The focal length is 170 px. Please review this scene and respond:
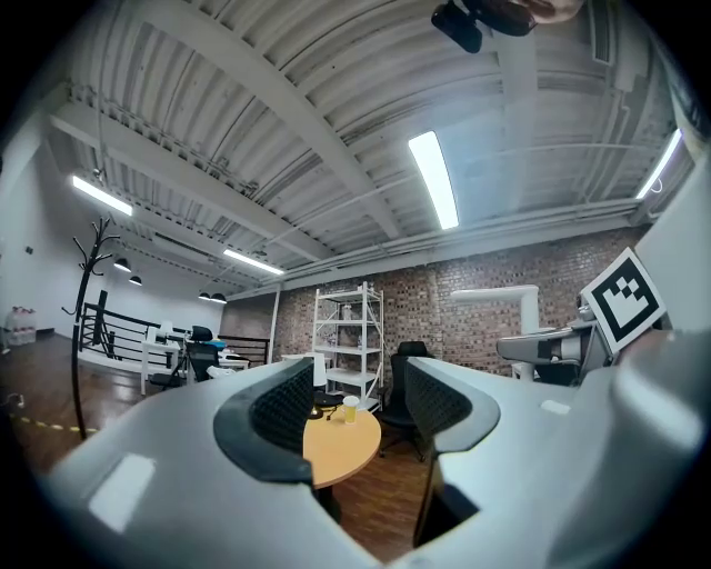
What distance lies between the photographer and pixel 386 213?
6.935ft

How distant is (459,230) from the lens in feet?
6.614

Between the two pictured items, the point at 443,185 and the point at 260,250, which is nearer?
the point at 443,185

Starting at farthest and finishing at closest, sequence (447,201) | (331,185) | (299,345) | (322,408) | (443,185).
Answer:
(299,345) > (331,185) > (447,201) > (443,185) > (322,408)

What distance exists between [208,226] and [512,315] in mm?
5263

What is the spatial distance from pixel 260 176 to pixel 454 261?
295.7cm

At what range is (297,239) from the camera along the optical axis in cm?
273.8

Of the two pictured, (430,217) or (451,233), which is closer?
(451,233)

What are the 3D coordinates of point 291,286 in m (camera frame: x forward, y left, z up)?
(4.374, 1.816, -0.147)

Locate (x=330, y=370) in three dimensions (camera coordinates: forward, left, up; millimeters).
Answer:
(2630, 474, -1531)

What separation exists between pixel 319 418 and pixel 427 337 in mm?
1959

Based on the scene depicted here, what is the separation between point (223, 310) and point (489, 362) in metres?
7.168

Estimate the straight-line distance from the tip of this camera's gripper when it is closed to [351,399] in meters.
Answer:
0.916

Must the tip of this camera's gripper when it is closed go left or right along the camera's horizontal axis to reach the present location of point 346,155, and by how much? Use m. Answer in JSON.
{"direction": "left", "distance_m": 0.128}

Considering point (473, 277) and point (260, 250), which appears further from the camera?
point (260, 250)

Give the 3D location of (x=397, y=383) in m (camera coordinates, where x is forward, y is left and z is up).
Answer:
(1.725, -0.445, -1.190)

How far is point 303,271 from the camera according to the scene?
3.671m

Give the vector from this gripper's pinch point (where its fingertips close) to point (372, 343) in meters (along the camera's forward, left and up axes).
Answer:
(2.611, -0.234, -1.016)

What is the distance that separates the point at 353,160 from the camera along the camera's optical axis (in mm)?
1508

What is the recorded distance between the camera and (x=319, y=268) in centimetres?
346.8

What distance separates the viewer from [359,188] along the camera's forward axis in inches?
64.46

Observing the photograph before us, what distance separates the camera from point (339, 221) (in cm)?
260.5

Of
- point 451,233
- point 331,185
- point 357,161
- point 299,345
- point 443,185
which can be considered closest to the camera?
point 443,185

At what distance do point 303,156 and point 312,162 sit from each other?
0.122 metres

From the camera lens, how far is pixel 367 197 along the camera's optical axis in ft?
5.726

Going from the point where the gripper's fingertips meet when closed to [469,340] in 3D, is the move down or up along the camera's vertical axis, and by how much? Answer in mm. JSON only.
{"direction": "down", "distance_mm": 766}

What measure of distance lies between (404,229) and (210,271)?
5420 mm
